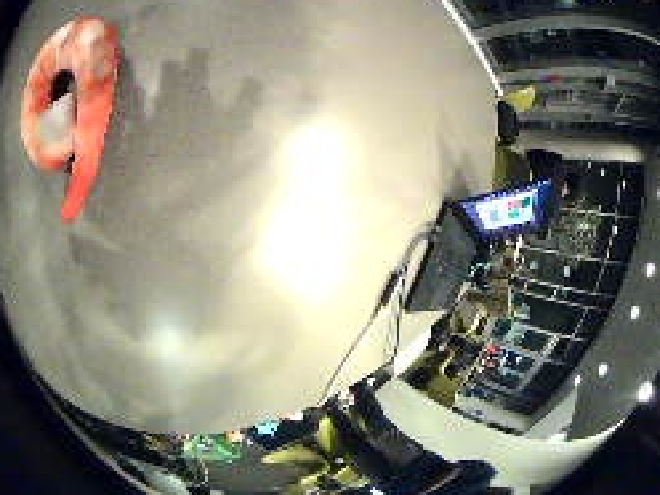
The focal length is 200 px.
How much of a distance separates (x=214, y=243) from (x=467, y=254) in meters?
0.660

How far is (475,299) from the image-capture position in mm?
1295

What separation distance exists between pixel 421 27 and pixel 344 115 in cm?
31.0

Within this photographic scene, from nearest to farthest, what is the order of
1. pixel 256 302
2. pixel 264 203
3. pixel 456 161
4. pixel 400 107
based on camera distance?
pixel 264 203, pixel 256 302, pixel 400 107, pixel 456 161

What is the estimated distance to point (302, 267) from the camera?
0.767 ft

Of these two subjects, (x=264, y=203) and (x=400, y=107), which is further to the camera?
(x=400, y=107)

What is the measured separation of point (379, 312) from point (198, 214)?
31.0cm

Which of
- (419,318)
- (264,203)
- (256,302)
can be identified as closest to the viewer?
(264,203)

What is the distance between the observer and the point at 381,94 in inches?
8.36

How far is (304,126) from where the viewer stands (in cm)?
17.5

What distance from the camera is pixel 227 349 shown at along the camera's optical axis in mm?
214

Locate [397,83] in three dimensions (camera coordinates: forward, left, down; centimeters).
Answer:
(22.0, -10.2, -23.8)

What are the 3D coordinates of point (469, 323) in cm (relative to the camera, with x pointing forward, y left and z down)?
(267.0, -206.8, 130.1)

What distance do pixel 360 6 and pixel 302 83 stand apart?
0.174 meters

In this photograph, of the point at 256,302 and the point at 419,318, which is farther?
the point at 419,318

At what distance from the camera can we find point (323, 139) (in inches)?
7.55

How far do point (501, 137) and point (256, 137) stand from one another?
7.234 ft

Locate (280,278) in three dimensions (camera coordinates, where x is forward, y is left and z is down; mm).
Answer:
(223, 54, 35)

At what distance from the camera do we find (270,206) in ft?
0.615

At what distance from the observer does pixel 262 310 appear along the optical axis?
0.222m

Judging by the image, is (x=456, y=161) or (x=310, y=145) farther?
(x=456, y=161)

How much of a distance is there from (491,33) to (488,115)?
198.0cm

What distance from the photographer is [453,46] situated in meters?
0.277
